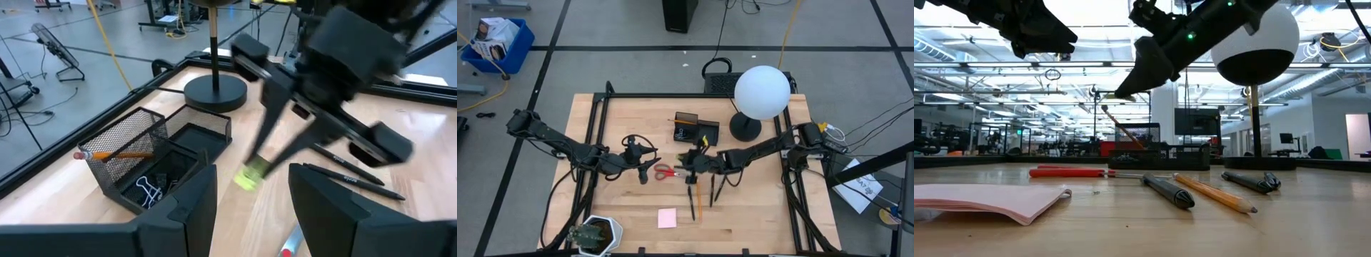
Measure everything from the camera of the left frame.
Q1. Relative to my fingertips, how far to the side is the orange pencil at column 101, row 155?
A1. 16 centimetres to the left

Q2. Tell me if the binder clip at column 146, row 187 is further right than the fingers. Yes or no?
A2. no

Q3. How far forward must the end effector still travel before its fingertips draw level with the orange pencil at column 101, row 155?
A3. about 14 centimetres

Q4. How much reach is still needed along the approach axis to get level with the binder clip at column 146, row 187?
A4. about 18 centimetres

